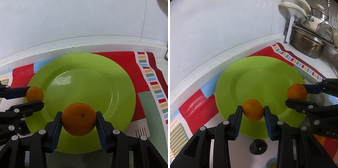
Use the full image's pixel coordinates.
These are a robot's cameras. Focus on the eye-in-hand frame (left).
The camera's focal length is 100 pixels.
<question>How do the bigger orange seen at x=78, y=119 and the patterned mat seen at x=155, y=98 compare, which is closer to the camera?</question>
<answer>the bigger orange</answer>
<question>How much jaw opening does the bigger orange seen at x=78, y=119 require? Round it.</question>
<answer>4 cm</answer>
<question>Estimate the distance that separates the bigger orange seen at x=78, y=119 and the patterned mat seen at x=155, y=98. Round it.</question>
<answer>17 cm</answer>
